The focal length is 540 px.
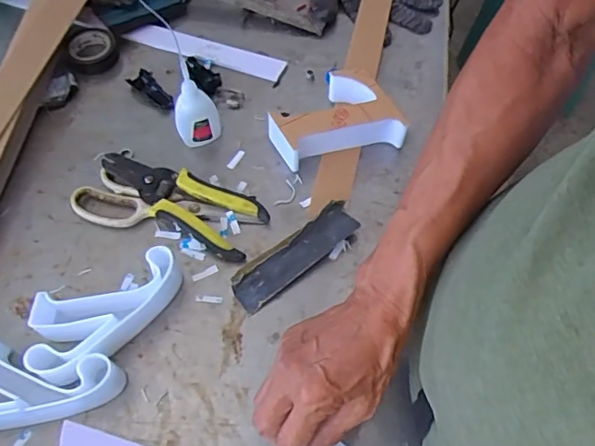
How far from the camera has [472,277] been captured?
12.15 inches

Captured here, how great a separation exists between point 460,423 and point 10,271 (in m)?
0.426

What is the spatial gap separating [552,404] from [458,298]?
84mm

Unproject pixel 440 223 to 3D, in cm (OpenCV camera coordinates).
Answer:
(10.1, 0.0, 38.1)

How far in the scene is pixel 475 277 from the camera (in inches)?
12.00

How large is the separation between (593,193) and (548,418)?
0.360 feet

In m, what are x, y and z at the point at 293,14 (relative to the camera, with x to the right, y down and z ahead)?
(-0.005, -0.265, 0.681)

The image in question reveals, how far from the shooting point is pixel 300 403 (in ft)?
1.194

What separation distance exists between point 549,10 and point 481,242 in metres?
0.158

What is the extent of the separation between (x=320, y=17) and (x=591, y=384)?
545 mm

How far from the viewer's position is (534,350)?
25.5cm

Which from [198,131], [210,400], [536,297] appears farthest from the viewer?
[198,131]

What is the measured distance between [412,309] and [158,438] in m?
0.235

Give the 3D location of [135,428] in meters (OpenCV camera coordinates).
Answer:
(-0.132, 0.168, 0.453)

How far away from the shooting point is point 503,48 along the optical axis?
1.201 ft

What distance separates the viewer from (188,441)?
1.466ft

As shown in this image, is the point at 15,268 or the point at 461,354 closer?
the point at 461,354

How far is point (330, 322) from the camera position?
39.4cm

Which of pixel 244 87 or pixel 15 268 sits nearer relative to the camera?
pixel 15 268

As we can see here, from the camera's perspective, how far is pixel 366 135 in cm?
57.1

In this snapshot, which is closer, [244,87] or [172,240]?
[172,240]

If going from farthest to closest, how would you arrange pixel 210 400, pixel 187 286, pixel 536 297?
1. pixel 187 286
2. pixel 210 400
3. pixel 536 297

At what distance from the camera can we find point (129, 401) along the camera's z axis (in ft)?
1.518
